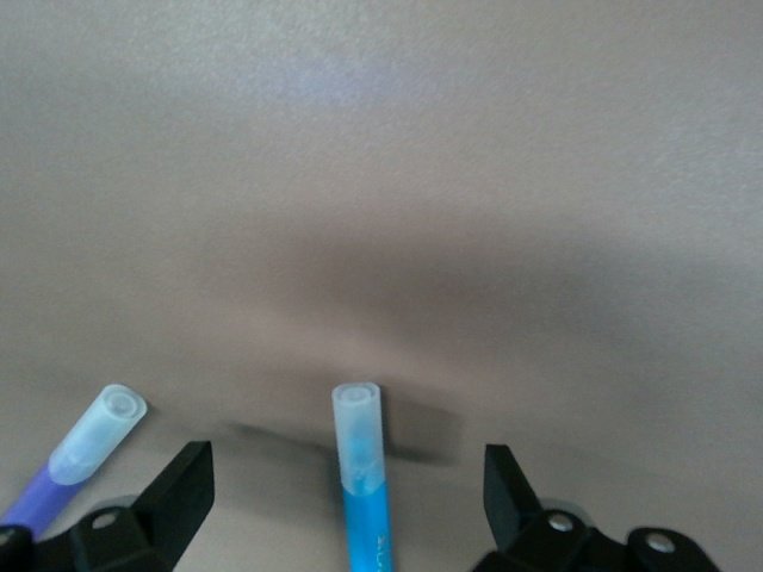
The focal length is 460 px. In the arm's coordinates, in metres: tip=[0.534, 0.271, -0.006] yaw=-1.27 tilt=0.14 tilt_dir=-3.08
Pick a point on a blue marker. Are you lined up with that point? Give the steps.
Blue marker: at (360, 471)
Where the gripper would land: (354, 455)
Offset right in the image ≈ 0.003 m
Offset up in the image ≈ 0.001 m
Image right, in the arm's axes = (cos(yaw), sin(yaw)) = (cos(-1.27), sin(-1.27)) = (0.296, -0.955)
Image up, in the arm's axes = (-sin(yaw), cos(yaw)) = (0.955, 0.296)
Move = offset right × image right + offset up × image up = 0.003 × (0.296, -0.955) + 0.001 × (0.955, 0.296) = (0.002, -0.003) m
Target = tip + move = (0.534, 0.271) + (0.002, -0.003) = (0.536, 0.268) m
Distance to move = √(0.002² + (-0.003)²) = 0.004 m
Lined up (within 0.02 m)? 0.004 < 0.02, so yes
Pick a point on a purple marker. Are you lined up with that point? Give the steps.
Purple marker: at (75, 462)
Where the gripper would land: (354, 455)
Offset right in the image ≈ -0.093 m
Offset up in the image ≈ 0.004 m
Image right, in the arm's axes = (cos(yaw), sin(yaw)) = (cos(-1.27), sin(-1.27)) = (0.296, -0.955)
Image up, in the arm's axes = (-sin(yaw), cos(yaw)) = (0.955, 0.296)
Move = offset right × image right + offset up × image up = -0.093 × (0.296, -0.955) + 0.004 × (0.955, 0.296) = (-0.024, 0.090) m
Target = tip + move = (0.534, 0.271) + (-0.024, 0.090) = (0.510, 0.361) m
Distance to move = √((-0.024)² + 0.090²) = 0.093 m
Lined up (within 0.02 m)? 0.093 ≥ 0.02, so no
